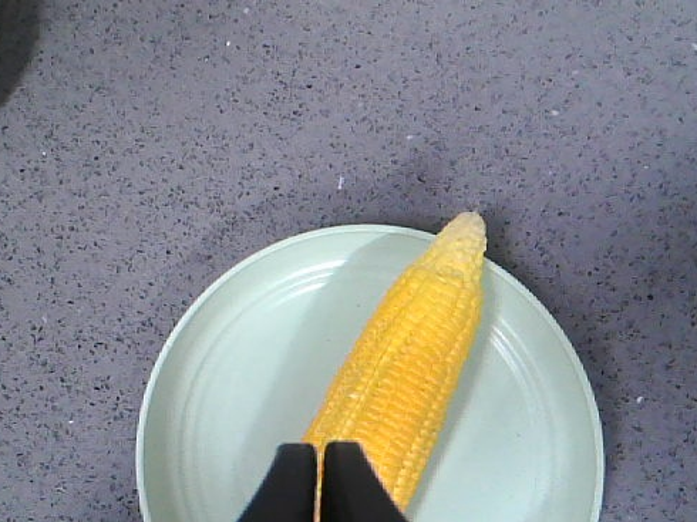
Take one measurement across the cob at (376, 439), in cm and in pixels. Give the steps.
Real span ≈ 4.8 cm
Opposite edges: (318, 411), (427, 464)
Span in the image = √((427 - 318)² + (464 - 411)²) = 121 px
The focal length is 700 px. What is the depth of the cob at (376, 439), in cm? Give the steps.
Distance = focal length × real span / span in the image = 700 × 4.8 / 121 = 27.8 cm
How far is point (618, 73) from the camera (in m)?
0.367
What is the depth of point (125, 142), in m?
0.360
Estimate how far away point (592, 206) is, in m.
0.350
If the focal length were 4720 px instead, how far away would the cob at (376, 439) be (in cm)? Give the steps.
Distance = focal length × real span / span in the image = 4720 × 4.8 / 121 = 187.2 cm
